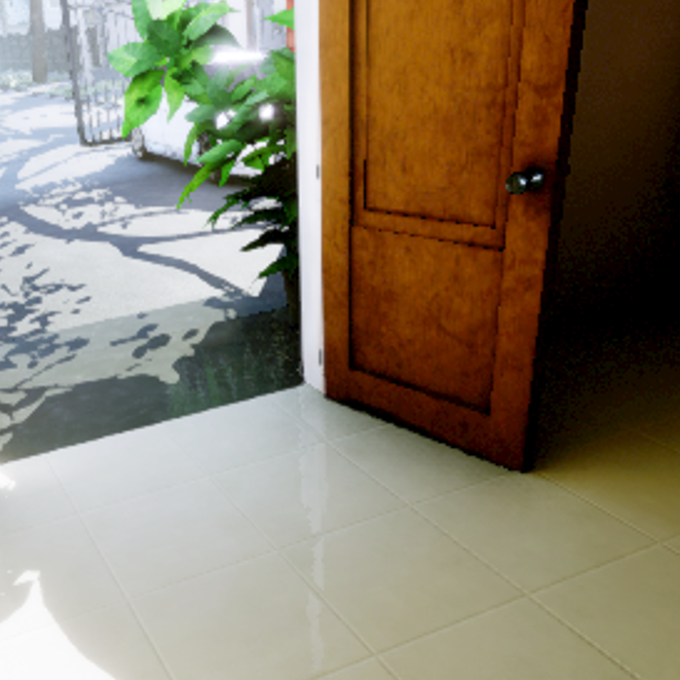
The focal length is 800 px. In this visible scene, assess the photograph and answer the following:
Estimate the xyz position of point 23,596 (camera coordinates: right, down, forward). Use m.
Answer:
(-0.95, 0.77, 2.20)

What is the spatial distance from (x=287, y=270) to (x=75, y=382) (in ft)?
4.01

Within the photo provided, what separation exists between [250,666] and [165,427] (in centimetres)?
143

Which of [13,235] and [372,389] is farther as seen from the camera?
[13,235]

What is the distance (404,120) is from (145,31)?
6.14ft

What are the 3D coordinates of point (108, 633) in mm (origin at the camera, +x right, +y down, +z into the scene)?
(-644, 819, 2070)

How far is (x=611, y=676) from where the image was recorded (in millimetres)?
2033

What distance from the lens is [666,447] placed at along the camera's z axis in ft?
10.2

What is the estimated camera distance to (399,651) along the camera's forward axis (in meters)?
2.07

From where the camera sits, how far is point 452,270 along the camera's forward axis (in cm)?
291

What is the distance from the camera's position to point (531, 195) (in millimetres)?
2628

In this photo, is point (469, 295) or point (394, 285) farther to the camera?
point (394, 285)

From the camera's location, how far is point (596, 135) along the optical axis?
400cm

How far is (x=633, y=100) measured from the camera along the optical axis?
4056 millimetres

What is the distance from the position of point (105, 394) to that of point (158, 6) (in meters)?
1.99

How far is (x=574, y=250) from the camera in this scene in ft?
13.6

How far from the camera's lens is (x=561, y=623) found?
2203 mm

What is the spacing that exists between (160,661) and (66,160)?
12324mm

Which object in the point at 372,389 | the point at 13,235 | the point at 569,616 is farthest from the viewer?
the point at 13,235

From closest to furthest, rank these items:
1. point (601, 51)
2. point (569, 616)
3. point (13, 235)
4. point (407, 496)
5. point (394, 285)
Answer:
point (569, 616)
point (407, 496)
point (394, 285)
point (601, 51)
point (13, 235)

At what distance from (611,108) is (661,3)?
1.49ft

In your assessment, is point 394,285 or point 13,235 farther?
point 13,235

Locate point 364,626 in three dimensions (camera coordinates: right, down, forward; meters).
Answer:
(0.06, 0.78, 2.15)
